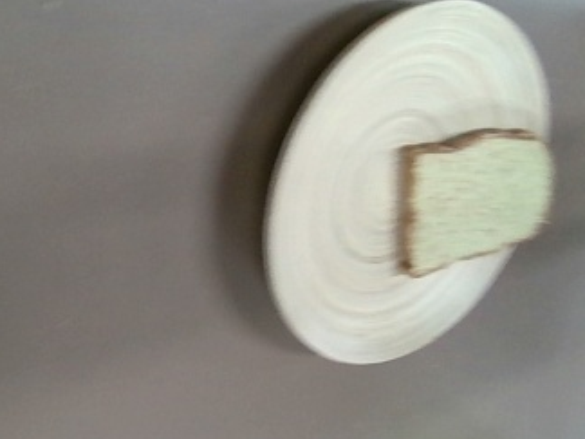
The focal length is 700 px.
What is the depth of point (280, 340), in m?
0.604
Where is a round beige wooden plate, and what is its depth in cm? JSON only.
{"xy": [441, 71], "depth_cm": 54.9}
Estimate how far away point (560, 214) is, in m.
0.760
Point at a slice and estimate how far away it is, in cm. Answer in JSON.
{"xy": [477, 188], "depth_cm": 59.7}
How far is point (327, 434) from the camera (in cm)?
68.7
